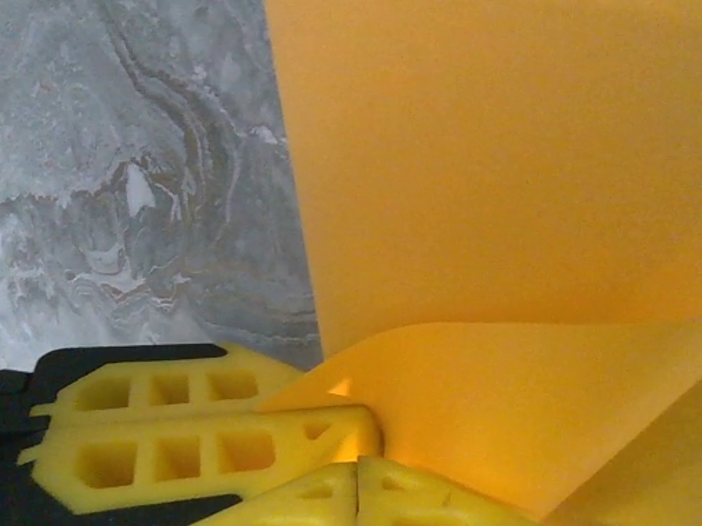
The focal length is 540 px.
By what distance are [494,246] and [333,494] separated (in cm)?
4.8

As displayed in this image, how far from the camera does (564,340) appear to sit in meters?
0.08

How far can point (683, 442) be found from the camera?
73 mm

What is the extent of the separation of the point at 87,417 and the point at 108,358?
0.02 metres

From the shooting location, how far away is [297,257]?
0.13 metres

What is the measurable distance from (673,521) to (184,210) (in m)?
0.14

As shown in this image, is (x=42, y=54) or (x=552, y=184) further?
(x=42, y=54)

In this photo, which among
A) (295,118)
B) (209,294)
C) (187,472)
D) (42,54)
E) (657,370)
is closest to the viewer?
(657,370)

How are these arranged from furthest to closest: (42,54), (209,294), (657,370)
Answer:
(42,54) → (209,294) → (657,370)

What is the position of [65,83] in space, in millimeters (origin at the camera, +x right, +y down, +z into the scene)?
(-116, -73, 220)

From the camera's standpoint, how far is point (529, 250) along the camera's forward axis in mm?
87

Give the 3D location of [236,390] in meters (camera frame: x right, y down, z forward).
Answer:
(-0.026, 0.028, 0.120)

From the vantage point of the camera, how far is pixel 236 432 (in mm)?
102

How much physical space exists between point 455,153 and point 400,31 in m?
0.03

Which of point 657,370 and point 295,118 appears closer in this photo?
point 657,370

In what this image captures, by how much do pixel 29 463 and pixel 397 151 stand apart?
0.283 ft

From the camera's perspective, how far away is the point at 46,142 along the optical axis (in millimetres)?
249

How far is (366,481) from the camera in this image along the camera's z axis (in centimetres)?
8.0

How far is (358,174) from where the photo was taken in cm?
11.2

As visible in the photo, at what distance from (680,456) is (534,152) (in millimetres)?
49

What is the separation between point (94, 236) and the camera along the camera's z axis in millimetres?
224

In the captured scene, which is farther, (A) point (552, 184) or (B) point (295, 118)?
(B) point (295, 118)

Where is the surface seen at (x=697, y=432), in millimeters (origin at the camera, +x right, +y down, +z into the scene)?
(47, 23, 72)
